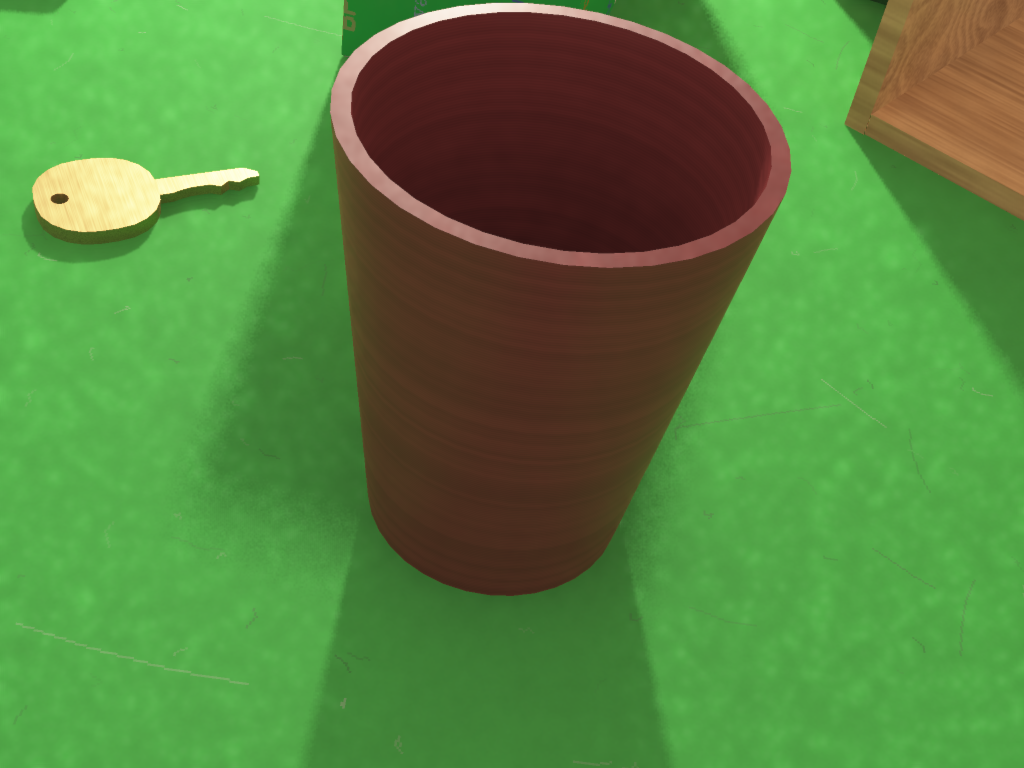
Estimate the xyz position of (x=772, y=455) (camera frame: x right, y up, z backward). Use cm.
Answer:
(5.5, -1.5, -28.0)

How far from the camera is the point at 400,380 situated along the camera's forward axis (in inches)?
8.24

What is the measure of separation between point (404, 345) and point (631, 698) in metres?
0.08

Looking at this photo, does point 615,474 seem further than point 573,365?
Yes

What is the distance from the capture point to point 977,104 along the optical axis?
1.263ft

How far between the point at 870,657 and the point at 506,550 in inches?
2.81

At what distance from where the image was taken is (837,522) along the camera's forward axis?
0.882ft

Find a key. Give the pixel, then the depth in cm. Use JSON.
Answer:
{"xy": [117, 197], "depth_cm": 30.7}

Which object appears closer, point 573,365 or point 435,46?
point 573,365

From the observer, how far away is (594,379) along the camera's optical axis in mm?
197

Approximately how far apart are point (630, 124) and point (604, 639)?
92mm

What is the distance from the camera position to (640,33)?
0.23 metres

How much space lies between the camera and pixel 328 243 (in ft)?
1.02

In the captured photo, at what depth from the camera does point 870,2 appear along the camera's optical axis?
43.7 cm

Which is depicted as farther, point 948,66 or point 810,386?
point 948,66

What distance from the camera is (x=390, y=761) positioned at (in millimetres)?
218

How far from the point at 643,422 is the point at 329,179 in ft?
0.47

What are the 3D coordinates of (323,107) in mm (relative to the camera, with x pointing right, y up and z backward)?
(-49, 73, -351)
